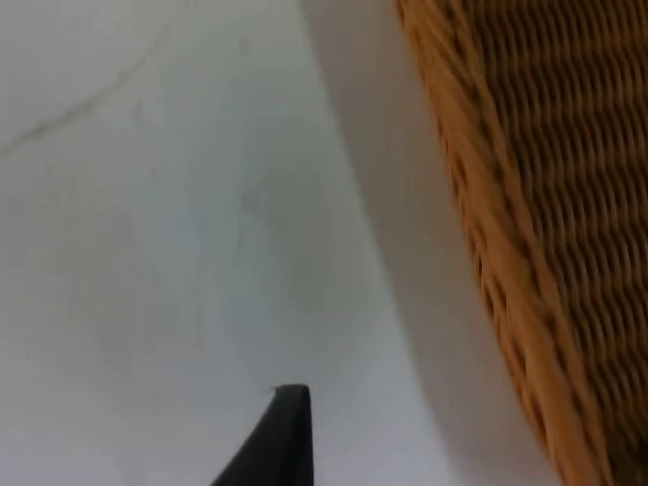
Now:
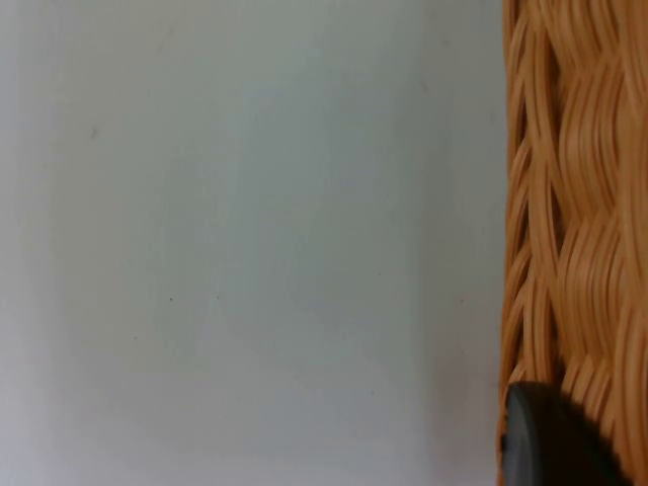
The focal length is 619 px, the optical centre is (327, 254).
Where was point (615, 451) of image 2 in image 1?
on the gripper
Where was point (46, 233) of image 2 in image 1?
out of view
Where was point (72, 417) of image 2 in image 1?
out of view
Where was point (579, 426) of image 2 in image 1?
on the gripper
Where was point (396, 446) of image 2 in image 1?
out of view
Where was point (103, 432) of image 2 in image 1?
out of view
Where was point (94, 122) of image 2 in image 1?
out of view
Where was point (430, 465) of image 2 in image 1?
out of view
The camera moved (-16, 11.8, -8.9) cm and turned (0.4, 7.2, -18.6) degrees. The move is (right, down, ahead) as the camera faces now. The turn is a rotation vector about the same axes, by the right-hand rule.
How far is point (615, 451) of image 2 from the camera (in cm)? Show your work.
In image 1: it moves with the camera, so can't triangulate
Estimated depth ≈ 11.2 cm
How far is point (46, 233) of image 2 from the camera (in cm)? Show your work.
In image 1: out of view, so can't triangulate
Estimated depth ≈ 23.3 cm
